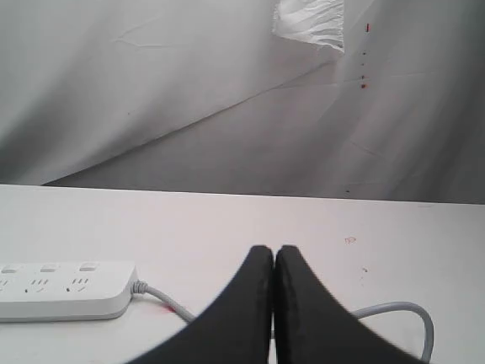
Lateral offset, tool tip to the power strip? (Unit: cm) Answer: Measured sideways from the fingers, the position of the power strip is 22.7 cm to the left.
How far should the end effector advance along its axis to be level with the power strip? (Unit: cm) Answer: The power strip lies ahead of the gripper tips, along the gripper axis, by 25.3 cm.
